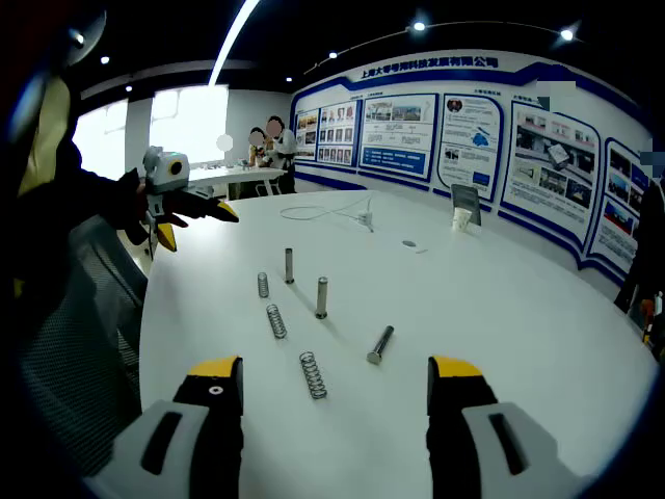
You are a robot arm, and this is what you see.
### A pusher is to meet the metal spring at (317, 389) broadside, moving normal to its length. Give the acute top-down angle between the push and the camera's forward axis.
70 degrees

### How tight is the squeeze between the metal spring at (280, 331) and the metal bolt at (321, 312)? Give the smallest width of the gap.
0.046 m

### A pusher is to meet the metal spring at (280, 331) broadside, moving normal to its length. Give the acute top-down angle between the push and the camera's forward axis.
63 degrees

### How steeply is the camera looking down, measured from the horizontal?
25 degrees

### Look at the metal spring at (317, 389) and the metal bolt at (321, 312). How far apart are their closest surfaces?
0.065 m

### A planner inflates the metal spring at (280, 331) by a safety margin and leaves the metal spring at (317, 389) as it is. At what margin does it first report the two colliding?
0.036 m

